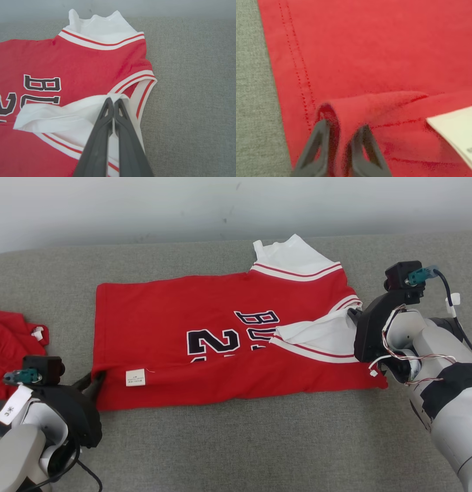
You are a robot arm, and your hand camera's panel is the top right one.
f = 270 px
the spot at (380,33) camera range:
167 mm.
distance from camera to the spot at (271,87):
140 mm.
range to the spot at (246,28):
157 mm.
dist the spot at (243,144) to the spot at (380,33):
100 mm.
distance camera to the spot at (280,148):
126 mm.
deeper object, the spot at (297,66) vs the spot at (243,144):
The spot at (297,66).
the spot at (297,66)–the spot at (377,61) distance:
45 mm.
